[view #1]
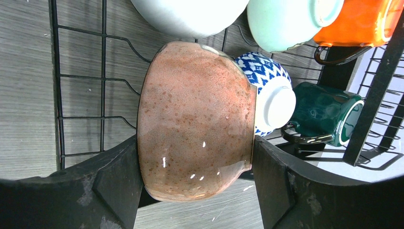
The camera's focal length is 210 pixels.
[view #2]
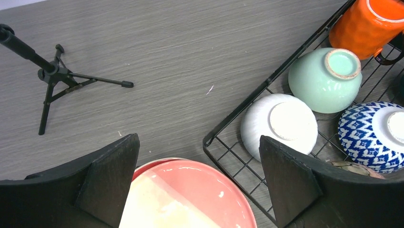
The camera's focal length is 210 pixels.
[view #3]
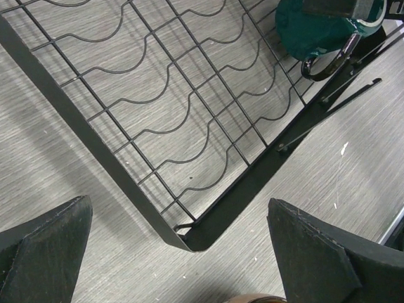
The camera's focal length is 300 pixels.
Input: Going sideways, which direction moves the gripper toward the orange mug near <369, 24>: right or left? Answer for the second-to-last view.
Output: Right.
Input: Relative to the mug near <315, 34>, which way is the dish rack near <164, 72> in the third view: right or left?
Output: Left.
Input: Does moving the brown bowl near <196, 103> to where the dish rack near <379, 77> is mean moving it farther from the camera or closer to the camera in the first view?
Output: Farther.
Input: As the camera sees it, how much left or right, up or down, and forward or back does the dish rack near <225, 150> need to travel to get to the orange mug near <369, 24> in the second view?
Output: Right by 0.218 metres, up by 0.203 metres, back by 0.048 metres.
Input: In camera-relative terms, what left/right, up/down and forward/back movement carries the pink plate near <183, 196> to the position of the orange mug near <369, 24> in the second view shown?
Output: Right by 0.286 metres, up by 0.258 metres, forward by 0.016 metres.
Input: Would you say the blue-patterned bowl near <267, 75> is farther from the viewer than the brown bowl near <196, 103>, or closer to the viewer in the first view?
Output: Farther.
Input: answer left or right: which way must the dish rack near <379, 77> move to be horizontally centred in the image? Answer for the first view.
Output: Left.
